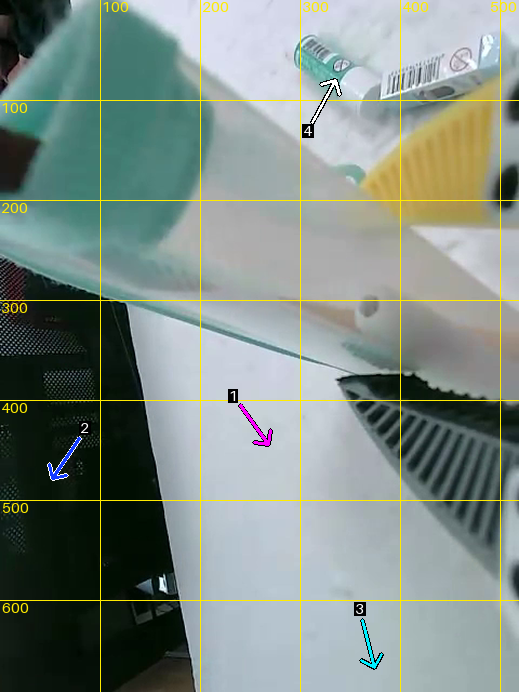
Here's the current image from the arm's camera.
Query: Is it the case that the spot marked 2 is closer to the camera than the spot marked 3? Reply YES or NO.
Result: NO
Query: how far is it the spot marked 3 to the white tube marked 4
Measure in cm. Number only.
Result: 34.8
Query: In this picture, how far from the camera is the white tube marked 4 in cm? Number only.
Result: 28.2
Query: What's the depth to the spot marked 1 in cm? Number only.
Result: 35.8
